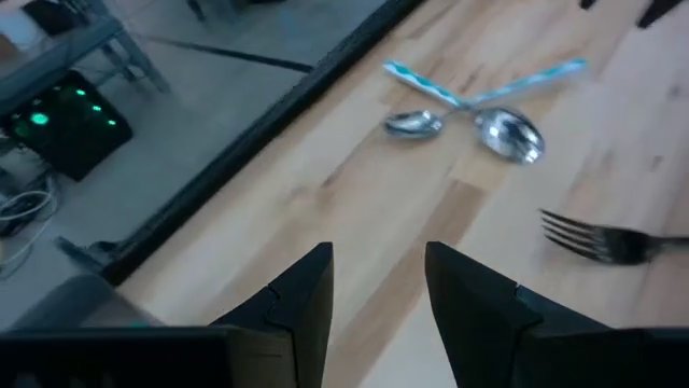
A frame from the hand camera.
Relative to my gripper, is the fork at (614, 246) on the left or the right?
A. left
B. right
Answer: B
Along the approach vector, what's the offset from the TCP to the fork at (614, 246)?
A. 0.042 m
B. 0.090 m
C. 0.009 m
D. 0.020 m
Answer: B
